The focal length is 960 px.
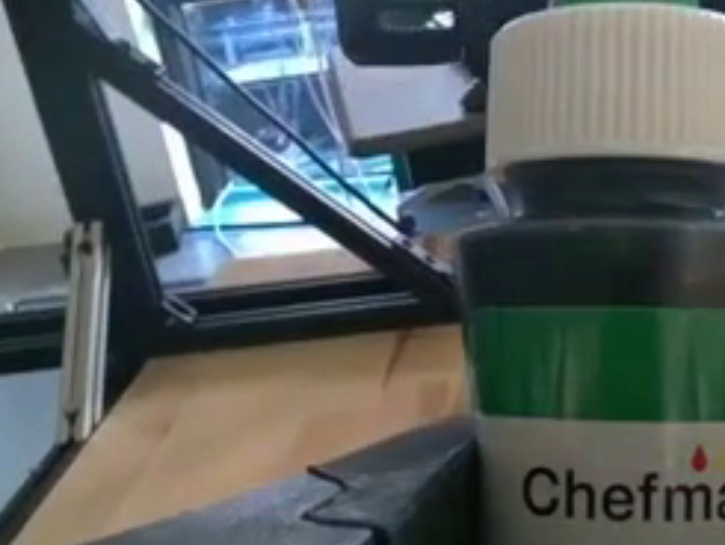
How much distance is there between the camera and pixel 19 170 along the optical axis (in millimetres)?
3762

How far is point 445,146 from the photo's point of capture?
39.27 inches

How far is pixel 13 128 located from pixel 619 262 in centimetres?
386.3

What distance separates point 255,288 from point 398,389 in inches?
7.40

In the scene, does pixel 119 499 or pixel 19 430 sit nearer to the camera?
pixel 119 499

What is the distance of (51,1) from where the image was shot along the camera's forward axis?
0.642m

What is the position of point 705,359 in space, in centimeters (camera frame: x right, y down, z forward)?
(3.0, 0.8, 8.1)

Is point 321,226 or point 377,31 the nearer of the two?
point 377,31

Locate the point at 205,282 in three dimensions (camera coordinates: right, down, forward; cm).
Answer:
(-12.1, 0.9, 80.1)

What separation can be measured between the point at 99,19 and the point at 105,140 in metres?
0.078

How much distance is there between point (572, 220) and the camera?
8.5cm

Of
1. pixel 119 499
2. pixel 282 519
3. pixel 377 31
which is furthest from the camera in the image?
pixel 119 499

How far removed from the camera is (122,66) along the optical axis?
66.0 centimetres

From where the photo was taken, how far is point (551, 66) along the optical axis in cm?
9.0

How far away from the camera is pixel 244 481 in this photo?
554 millimetres

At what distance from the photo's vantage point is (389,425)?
57.6cm

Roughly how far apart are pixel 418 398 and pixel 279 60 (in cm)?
323.2

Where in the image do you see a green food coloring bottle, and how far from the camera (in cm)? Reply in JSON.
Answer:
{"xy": [628, 353], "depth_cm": 8.1}
